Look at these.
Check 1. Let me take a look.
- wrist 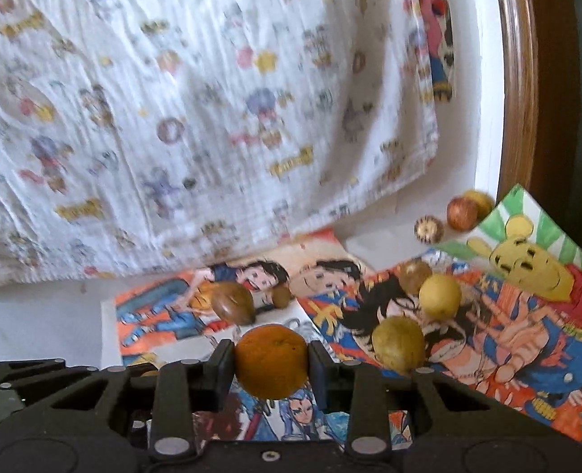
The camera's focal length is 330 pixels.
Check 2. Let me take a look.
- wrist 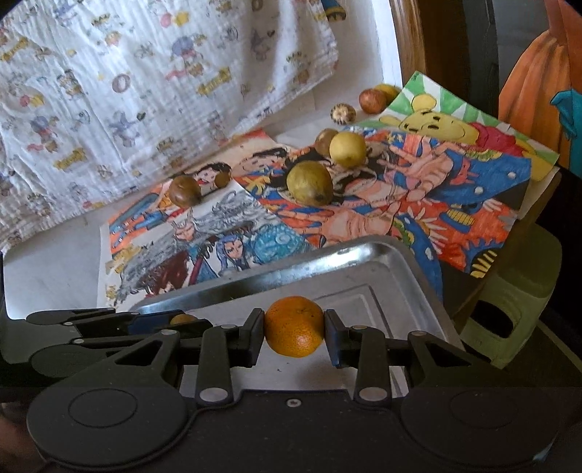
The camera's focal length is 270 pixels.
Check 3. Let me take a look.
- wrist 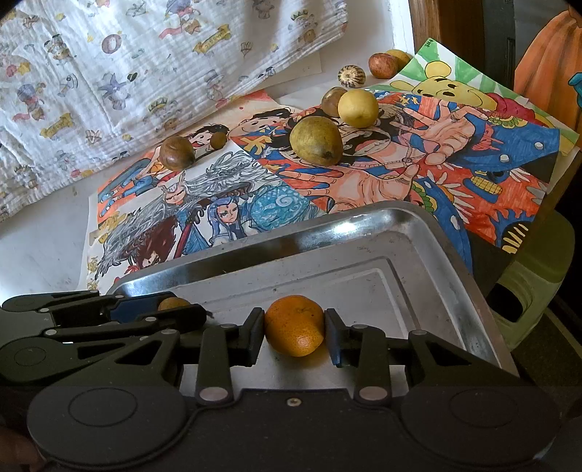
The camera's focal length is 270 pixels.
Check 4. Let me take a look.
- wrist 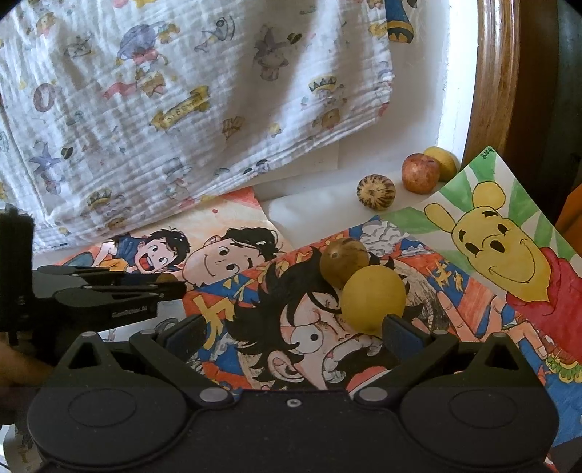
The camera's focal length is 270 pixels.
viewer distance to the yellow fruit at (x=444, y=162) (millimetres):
385
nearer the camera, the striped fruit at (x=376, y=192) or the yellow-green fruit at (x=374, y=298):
yellow-green fruit
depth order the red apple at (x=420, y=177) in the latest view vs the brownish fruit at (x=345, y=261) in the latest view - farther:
red apple
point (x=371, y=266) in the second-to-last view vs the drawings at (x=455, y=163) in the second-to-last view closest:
point (x=371, y=266) in the second-to-last view
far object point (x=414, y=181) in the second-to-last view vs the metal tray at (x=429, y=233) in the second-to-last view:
point (x=414, y=181) in the second-to-last view
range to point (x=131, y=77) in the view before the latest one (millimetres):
312
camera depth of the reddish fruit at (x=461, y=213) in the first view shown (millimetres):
565
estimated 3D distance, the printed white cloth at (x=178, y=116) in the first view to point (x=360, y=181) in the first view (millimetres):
294
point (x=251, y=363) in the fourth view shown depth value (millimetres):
212
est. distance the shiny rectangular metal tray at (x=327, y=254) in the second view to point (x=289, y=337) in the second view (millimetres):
137
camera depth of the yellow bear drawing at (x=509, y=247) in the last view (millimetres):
285
